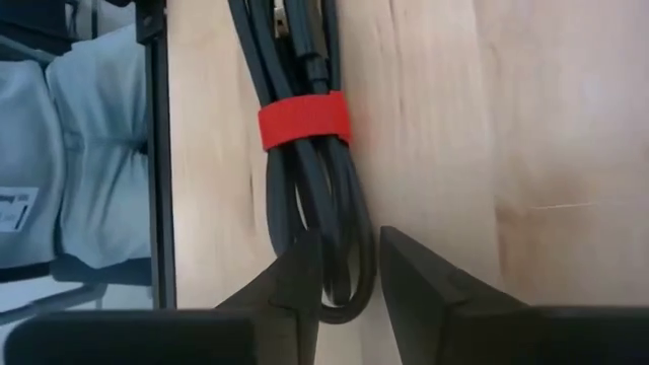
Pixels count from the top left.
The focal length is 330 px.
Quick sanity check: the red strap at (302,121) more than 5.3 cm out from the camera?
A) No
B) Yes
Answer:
B
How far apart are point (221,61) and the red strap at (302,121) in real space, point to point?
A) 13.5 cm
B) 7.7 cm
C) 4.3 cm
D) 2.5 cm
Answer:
B
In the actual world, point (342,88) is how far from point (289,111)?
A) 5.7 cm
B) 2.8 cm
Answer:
B
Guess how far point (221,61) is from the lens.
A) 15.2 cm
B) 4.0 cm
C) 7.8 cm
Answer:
A
